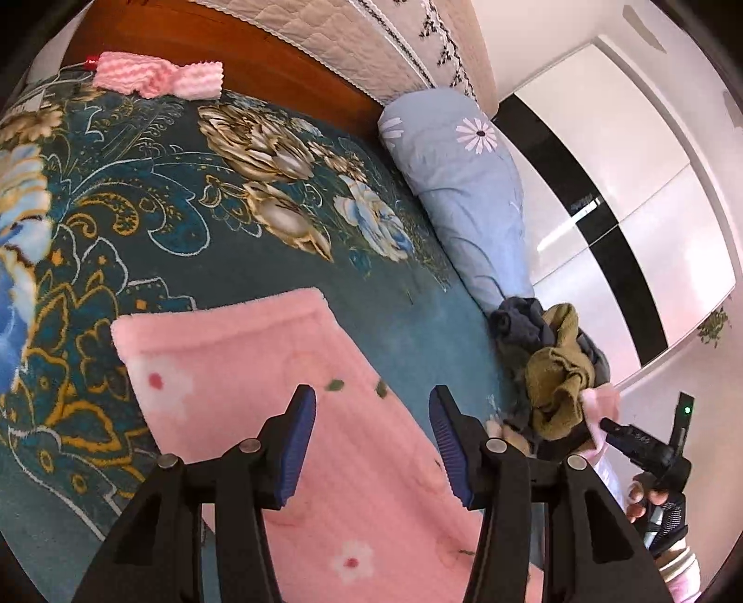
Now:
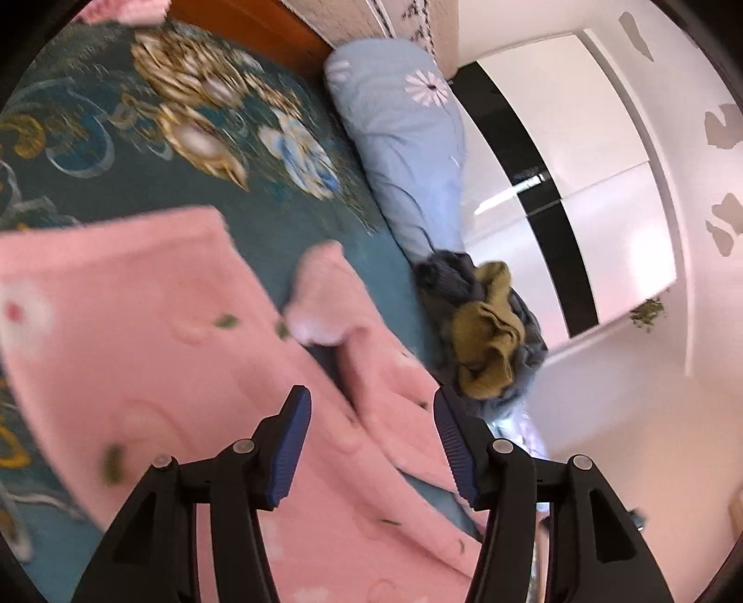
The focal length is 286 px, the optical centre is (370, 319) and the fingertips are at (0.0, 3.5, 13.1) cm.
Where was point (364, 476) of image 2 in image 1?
[448, 512]
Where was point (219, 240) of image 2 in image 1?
[324, 316]
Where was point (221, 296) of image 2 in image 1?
[330, 364]
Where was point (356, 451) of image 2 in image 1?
[442, 491]
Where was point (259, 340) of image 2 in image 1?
[363, 400]
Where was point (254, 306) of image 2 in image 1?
[358, 371]
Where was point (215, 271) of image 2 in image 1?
[323, 343]
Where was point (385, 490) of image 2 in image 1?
[465, 525]
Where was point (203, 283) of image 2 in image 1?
[314, 354]
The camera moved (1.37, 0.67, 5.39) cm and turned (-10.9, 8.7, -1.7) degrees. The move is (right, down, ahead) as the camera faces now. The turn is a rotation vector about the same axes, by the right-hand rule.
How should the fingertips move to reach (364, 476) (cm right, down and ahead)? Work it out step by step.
Match in image 1: (448, 512)
Lens distortion: too large to triangulate
Depth by eye ~ 16.7 cm
Right of the camera ~ -0.4 cm
Down from the camera ~ 10.3 cm
Offset = (right, down, depth) - fingertips = (-0.4, 10.3, 16.7) - (0.0, 3.5, 13.1) = (-0.4, 6.8, 3.6) cm
Is that point where the fingertips would close? no
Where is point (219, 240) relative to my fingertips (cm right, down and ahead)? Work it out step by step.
Match in image 1: (324, 316)
Lens distortion: too large to triangulate
Depth by eye ~ 14.7 cm
Right of the camera ~ -8.9 cm
Down from the camera ~ -4.7 cm
Offset = (right, down, depth) - fingertips = (-8.9, -4.7, 14.7) - (0.0, 3.5, 13.1) = (-8.9, -8.2, 1.6) cm
Is that point where the fingertips would close? no
